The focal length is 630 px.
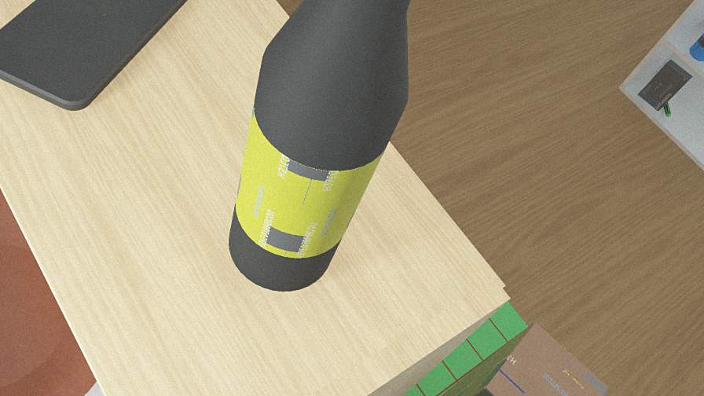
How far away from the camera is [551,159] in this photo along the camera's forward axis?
2.037 meters

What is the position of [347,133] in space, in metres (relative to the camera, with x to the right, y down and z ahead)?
(-0.002, -0.024, 0.232)

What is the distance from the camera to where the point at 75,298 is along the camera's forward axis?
1.024ft

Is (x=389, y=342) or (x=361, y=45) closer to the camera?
(x=361, y=45)

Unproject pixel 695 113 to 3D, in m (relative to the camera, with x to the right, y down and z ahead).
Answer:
(1.288, -0.316, 2.342)

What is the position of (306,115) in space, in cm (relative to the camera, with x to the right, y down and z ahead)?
(-1.6, -3.0, 22.8)

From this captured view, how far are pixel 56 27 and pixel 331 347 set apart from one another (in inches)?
10.37

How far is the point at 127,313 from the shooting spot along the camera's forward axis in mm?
315

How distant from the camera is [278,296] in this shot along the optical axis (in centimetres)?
34.1

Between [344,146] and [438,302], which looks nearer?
[344,146]

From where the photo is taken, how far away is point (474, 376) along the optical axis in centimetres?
52.4

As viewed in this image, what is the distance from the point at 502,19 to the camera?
7.833 feet

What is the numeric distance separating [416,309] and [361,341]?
0.132 feet

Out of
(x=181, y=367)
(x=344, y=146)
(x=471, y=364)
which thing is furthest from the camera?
(x=471, y=364)

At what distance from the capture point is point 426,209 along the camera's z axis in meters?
0.399

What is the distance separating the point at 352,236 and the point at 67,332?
21.5cm

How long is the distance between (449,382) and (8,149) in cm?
48.1

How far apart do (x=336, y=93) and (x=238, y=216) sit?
115 mm

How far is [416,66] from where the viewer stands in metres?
2.118

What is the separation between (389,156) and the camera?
1.363ft

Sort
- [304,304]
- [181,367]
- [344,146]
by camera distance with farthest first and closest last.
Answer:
[304,304]
[181,367]
[344,146]

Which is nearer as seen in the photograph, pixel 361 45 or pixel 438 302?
pixel 361 45

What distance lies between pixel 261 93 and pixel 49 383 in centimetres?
27.8
